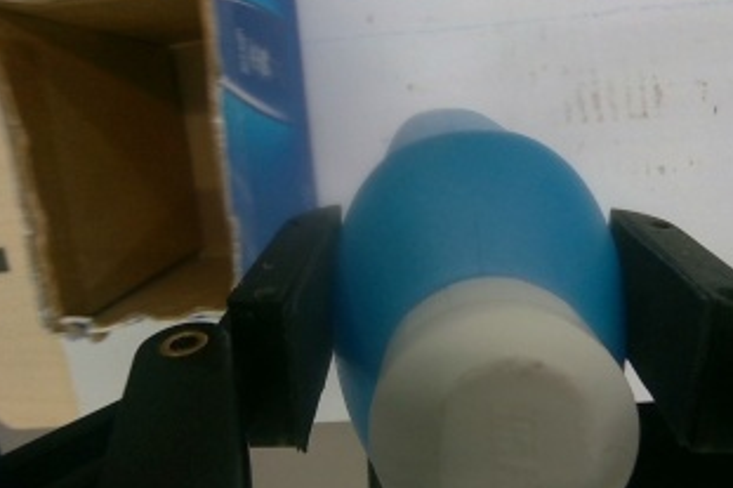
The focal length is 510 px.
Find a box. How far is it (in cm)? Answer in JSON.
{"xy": [161, 144], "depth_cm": 33.9}
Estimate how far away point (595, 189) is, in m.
0.373
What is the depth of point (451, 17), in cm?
36.1
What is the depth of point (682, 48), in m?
0.359
